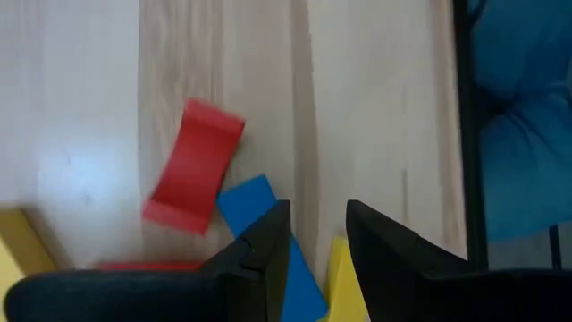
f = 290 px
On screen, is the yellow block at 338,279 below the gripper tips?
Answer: Yes.
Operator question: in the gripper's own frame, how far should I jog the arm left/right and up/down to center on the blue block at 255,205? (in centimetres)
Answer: You'd move 2.9 cm left and 2.2 cm down.
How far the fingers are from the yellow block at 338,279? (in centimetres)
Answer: The gap is 9.4 cm.
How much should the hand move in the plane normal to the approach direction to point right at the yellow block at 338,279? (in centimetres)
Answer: It's 2.1 cm right and 7.6 cm down.
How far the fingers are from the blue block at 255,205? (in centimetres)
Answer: The gap is 6.1 cm.
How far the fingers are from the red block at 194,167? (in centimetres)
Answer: The gap is 7.9 cm.
